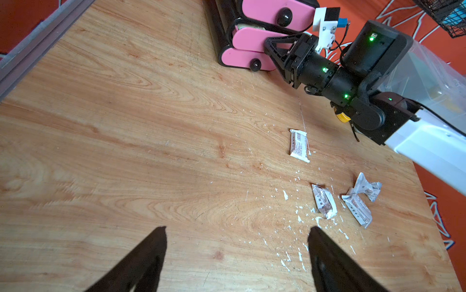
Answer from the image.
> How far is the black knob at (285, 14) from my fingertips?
Approximately 38.6cm
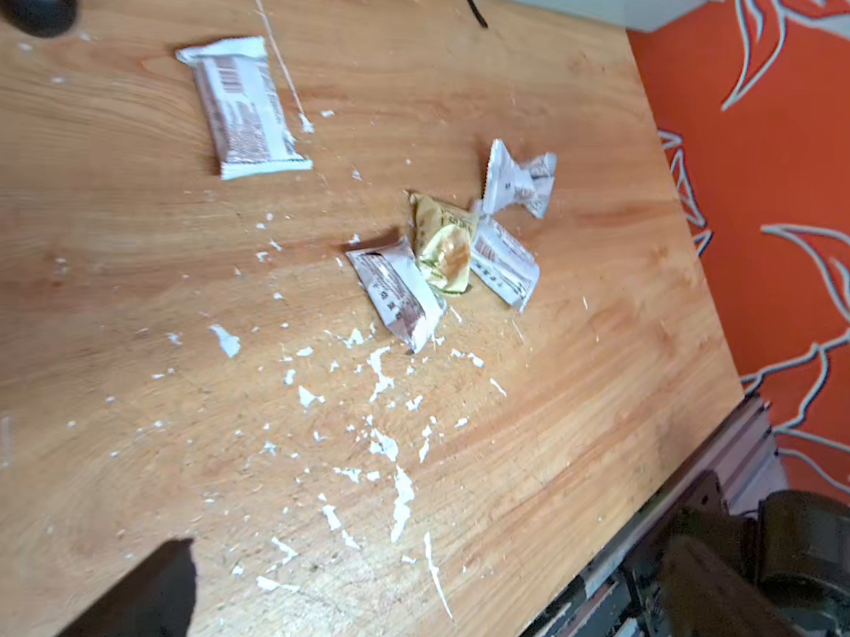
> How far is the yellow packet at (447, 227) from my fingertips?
Approximately 25.6cm
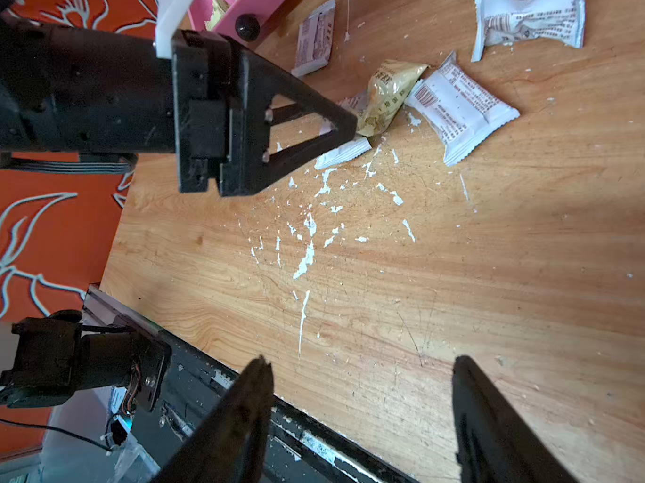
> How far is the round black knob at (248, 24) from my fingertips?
Approximately 43.0cm
